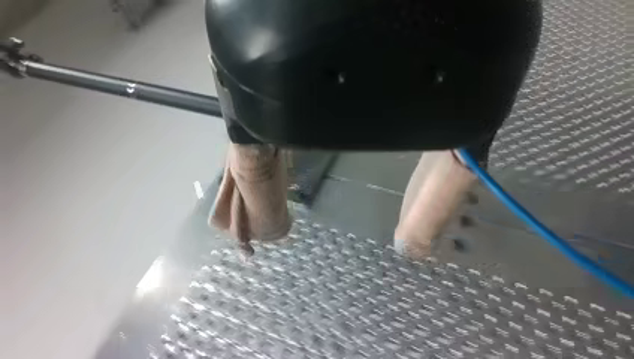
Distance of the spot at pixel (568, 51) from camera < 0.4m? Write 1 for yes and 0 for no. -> 0
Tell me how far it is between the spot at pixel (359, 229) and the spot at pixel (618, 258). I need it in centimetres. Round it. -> Roughly 24cm in a straight line.
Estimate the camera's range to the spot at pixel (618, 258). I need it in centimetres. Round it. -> Roughly 41cm from the viewpoint.
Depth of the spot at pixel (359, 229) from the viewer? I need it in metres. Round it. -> It's 0.47m away.
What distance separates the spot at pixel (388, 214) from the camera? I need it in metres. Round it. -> Depth: 0.47m.
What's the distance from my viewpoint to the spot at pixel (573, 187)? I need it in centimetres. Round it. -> Somewhere near 47cm.
